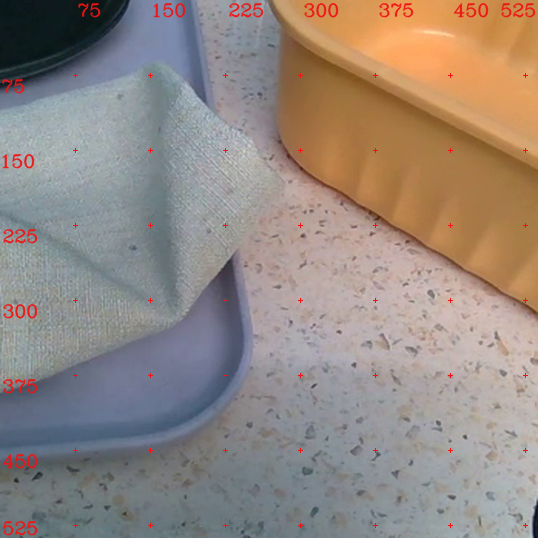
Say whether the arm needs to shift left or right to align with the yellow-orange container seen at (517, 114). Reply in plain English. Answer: The yellow-orange container seen at (517, 114)? right.
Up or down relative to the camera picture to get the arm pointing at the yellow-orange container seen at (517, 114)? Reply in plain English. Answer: Head up to aim at the yellow-orange container seen at (517, 114).
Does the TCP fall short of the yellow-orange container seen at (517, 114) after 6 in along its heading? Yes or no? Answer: yes
